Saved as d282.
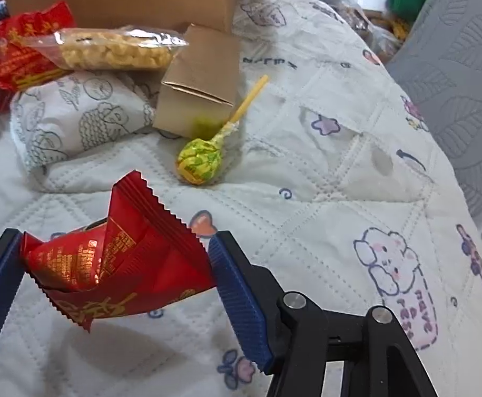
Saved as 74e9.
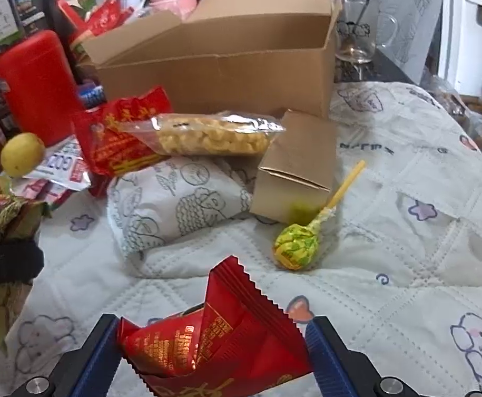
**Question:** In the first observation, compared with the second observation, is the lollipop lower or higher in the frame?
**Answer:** higher

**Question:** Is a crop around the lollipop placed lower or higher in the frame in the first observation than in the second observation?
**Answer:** higher

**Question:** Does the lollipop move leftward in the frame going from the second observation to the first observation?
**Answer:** yes

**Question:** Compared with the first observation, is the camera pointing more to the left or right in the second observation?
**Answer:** left

